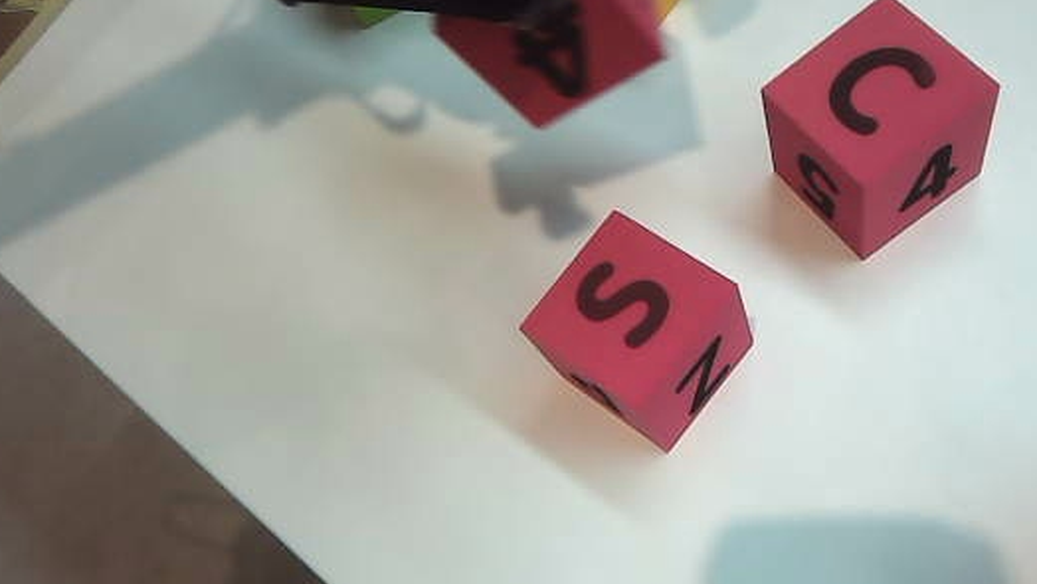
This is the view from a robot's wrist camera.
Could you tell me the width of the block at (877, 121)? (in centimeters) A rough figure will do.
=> 7 cm
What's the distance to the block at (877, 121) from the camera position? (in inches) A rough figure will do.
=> 11 in
